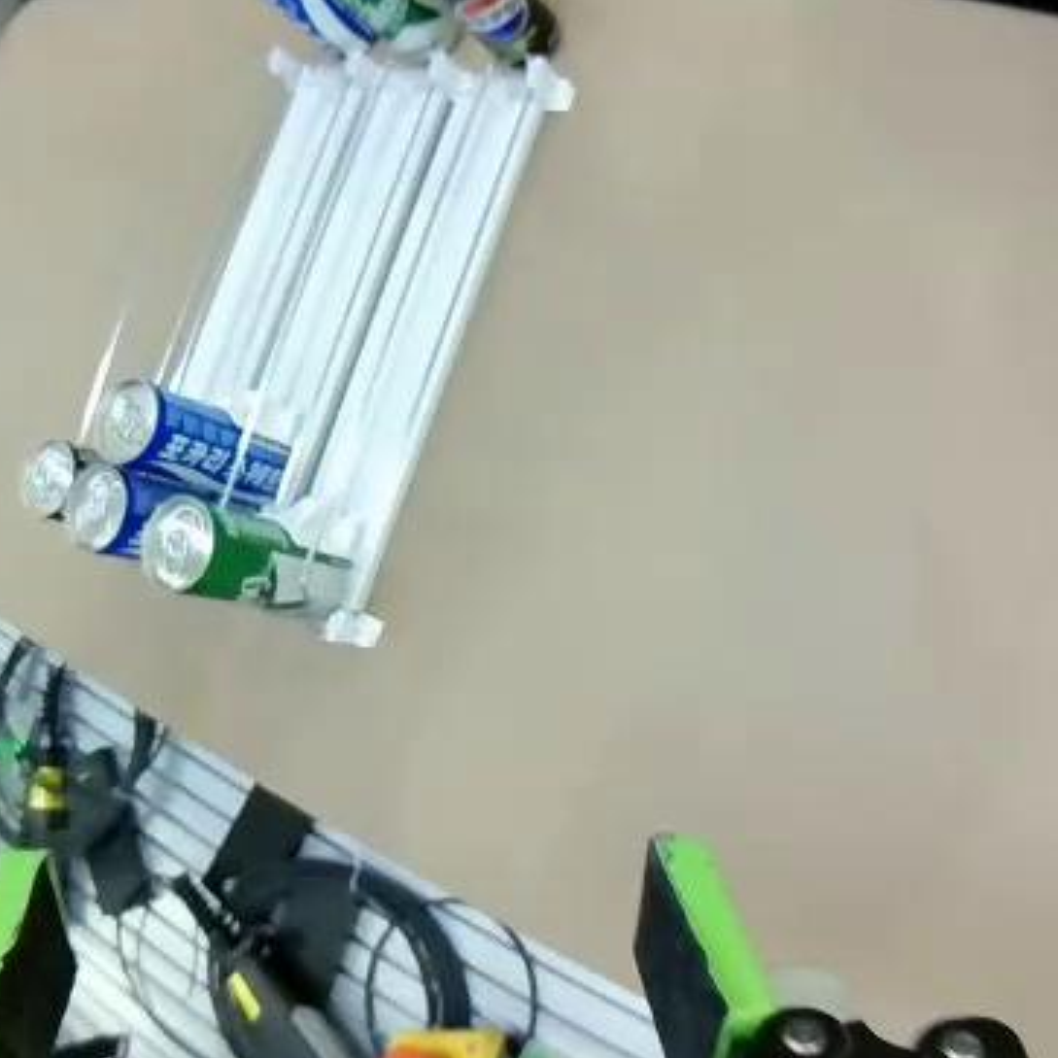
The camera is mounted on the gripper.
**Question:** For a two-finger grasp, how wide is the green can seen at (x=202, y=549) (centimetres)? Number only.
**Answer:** 4.6

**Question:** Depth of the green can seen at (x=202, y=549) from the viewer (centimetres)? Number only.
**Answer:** 54.8

